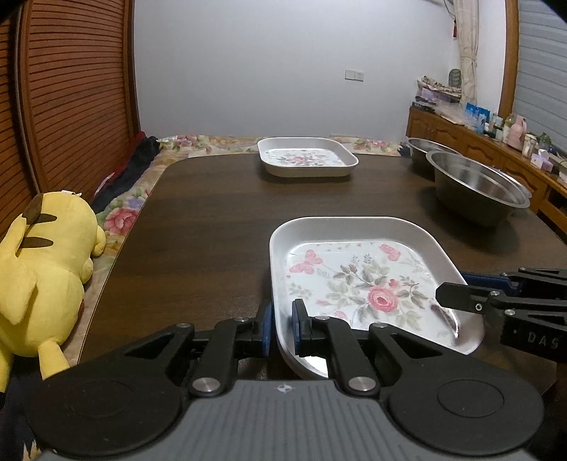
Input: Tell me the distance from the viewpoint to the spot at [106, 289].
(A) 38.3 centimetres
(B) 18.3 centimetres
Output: (B) 18.3 centimetres
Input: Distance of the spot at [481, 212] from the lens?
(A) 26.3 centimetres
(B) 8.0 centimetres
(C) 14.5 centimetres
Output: (A) 26.3 centimetres
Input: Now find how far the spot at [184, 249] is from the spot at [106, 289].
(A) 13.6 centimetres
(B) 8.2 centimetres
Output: (B) 8.2 centimetres
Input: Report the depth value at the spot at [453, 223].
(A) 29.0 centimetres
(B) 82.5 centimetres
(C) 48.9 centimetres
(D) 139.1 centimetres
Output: (A) 29.0 centimetres
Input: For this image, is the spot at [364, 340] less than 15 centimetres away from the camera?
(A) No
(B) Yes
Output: (B) Yes
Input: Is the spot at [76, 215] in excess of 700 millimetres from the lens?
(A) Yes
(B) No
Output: (B) No
